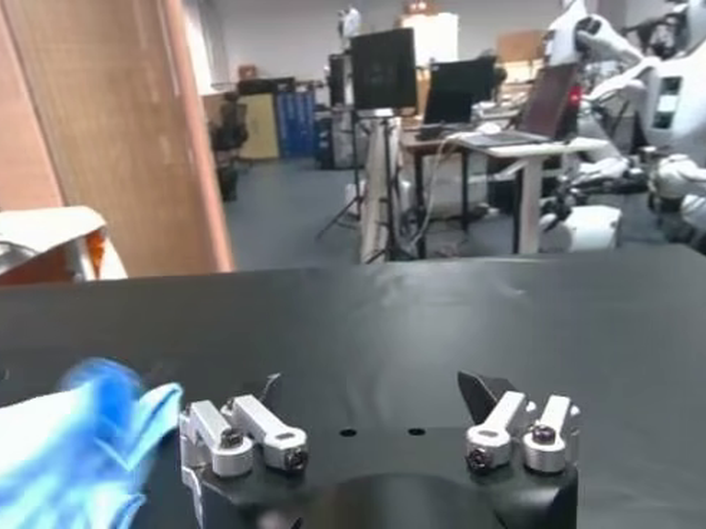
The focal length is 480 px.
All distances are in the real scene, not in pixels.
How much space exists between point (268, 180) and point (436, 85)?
302.4cm

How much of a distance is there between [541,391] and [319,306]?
9.96 inches

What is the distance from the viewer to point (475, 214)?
12.179ft

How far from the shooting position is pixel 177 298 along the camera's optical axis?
1.924ft

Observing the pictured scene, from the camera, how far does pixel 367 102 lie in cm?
220.6

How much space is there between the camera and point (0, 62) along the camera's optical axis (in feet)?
5.419

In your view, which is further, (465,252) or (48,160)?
(465,252)

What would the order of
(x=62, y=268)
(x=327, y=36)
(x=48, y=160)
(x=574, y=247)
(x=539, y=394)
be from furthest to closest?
(x=327, y=36) > (x=574, y=247) > (x=48, y=160) > (x=62, y=268) > (x=539, y=394)

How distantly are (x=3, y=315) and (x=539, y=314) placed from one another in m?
0.634

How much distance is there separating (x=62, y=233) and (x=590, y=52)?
2.595 metres

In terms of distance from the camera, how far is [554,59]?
2584 mm

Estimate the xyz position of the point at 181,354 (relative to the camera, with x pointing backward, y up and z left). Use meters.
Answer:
(-0.456, -0.087, 0.166)

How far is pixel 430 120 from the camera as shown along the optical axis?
3.209m

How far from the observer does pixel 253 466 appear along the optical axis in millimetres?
150

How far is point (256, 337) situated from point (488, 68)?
3.855 meters

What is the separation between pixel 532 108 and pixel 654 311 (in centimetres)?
149.1

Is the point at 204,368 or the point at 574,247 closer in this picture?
the point at 204,368

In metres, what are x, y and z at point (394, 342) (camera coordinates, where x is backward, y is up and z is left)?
(-0.442, -0.073, -0.039)

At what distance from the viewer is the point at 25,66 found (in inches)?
63.83

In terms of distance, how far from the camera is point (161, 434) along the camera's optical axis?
13.03 inches

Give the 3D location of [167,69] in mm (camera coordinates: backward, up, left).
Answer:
(-1828, 754, 719)

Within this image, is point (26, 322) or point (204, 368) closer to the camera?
point (204, 368)

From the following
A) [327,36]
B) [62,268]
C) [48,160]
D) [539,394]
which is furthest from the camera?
[327,36]
